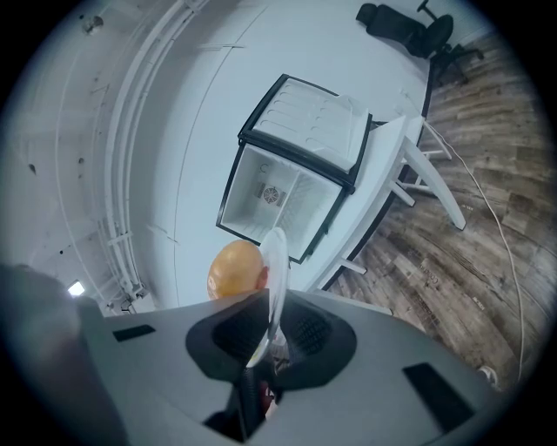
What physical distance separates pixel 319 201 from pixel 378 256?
2.710 feet

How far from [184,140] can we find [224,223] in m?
1.255

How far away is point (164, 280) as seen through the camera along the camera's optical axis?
1.944 meters

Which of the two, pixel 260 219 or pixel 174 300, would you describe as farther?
pixel 174 300

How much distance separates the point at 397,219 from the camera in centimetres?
88.5

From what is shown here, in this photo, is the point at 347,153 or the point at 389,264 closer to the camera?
the point at 347,153

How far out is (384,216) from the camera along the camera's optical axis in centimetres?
104.3

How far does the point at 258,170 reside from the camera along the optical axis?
68.5cm

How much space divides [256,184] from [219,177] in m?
0.715

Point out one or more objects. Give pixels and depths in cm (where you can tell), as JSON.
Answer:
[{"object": "food", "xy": [234, 268], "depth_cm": 13.6}, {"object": "plate", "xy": [273, 280]}]

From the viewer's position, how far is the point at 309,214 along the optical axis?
2.390 ft

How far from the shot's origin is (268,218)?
77.7 cm

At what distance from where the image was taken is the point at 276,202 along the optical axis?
73.2 cm

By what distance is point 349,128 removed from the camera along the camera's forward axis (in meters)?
0.417

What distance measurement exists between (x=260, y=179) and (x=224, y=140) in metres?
0.775

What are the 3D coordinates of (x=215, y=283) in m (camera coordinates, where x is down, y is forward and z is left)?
(0.068, 0.135, 0.067)

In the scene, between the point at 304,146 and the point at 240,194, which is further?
the point at 240,194

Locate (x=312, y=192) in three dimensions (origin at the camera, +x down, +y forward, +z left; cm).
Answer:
(-17.0, 68.6, -20.1)
